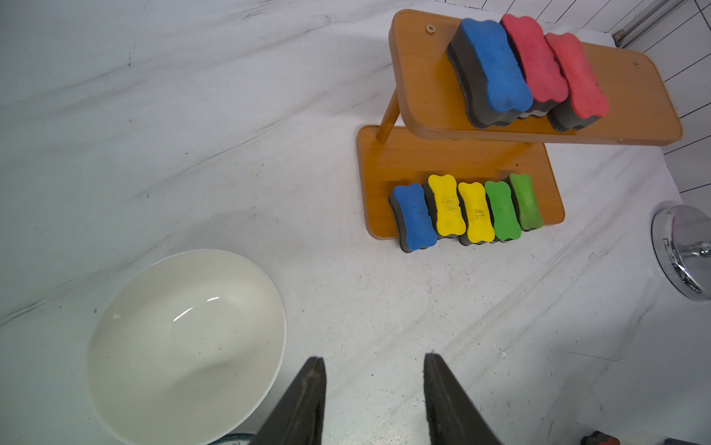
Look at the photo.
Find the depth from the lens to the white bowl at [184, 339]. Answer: 21.9 cm.
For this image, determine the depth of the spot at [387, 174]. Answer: 30.3 cm.
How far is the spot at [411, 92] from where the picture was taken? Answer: 16.9 cm.
